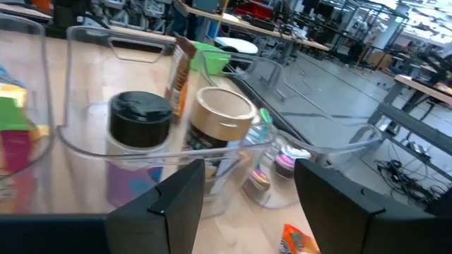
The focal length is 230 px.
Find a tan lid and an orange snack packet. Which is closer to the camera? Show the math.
Tan lid: at (223, 112), depth ≈ 20.8 cm
Orange snack packet: at (299, 243), depth ≈ 23.4 cm
Comparison: 20.8 < 23.4
Closer to the camera: tan lid
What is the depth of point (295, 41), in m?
2.562
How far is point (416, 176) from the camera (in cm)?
228.3
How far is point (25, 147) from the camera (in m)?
0.105
